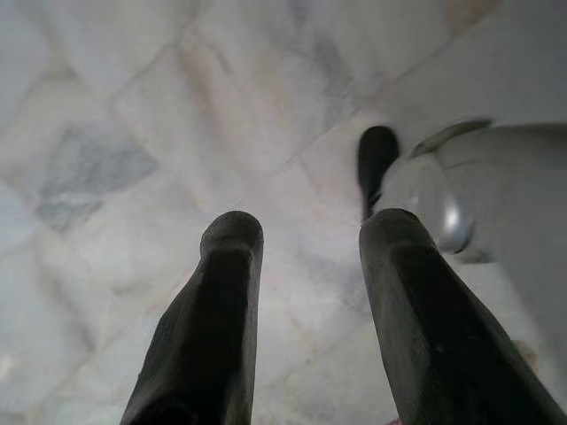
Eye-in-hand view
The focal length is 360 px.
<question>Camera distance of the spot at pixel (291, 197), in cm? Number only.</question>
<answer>61.5</answer>
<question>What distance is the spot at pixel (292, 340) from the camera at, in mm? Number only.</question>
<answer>663</answer>
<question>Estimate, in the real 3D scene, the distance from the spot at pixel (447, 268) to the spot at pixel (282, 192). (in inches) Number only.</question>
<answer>21.4</answer>
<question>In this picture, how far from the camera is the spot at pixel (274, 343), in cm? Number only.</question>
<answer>66.7</answer>
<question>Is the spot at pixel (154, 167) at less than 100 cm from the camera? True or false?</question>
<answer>true</answer>
